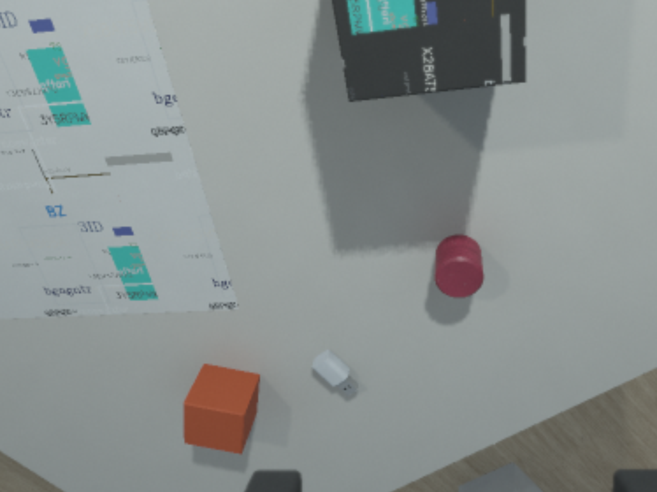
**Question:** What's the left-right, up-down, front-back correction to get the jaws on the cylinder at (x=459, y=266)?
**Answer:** 2.2 cm to the right, 0.6 cm up, 19.5 cm forward.

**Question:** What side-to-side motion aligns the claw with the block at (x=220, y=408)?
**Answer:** 11.2 cm to the left.

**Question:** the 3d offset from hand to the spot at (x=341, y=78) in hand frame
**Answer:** 3.4 cm to the left, 9.4 cm up, 19.1 cm forward.

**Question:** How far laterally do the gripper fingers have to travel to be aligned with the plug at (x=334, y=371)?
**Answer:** 4.6 cm to the left.

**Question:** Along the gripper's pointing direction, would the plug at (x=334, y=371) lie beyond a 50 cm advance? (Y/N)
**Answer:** N.

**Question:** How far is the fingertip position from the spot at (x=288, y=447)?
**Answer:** 33.2 cm.

